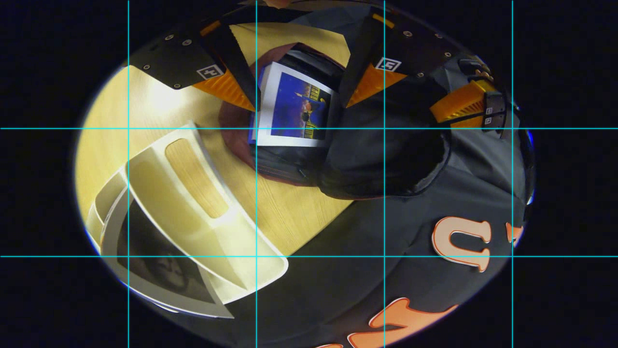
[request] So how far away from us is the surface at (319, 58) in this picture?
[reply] Close to 248mm.
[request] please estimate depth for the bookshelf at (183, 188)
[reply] Depth: 207mm.
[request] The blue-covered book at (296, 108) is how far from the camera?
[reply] Its depth is about 256mm.
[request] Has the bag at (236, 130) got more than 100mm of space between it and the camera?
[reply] Yes
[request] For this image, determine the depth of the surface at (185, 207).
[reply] The surface at (185, 207) sits about 198mm away.
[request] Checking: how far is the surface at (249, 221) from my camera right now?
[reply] The depth is 146mm.
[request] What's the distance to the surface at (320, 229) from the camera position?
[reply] Estimated at 556mm.
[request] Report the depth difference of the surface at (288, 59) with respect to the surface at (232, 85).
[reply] It's 147mm deeper.
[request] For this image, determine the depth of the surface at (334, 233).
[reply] Roughly 515mm.
